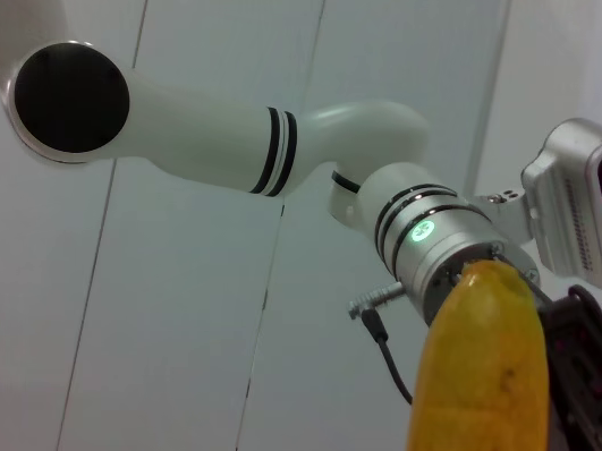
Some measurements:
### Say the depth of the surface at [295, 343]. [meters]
Depth: 1.363 m.

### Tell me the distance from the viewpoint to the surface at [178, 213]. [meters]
It's 1.348 m away.

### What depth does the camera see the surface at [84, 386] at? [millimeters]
Maybe 1368 mm.

